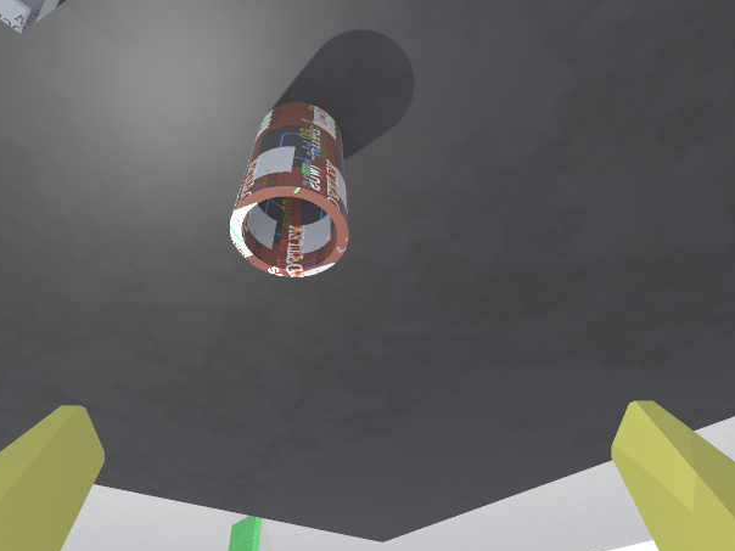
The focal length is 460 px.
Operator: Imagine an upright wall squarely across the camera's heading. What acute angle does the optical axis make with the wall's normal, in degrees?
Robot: 45 degrees.
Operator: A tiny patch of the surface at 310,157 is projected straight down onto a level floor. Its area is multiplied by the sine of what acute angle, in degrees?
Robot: 2 degrees.
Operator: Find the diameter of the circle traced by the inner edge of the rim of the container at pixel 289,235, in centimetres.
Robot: 3.8 centimetres.
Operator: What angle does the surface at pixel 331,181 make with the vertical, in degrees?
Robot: 2 degrees.
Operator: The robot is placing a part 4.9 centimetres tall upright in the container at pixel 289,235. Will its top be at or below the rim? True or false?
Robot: True.
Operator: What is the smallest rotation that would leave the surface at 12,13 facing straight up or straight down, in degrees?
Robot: 0 degrees.
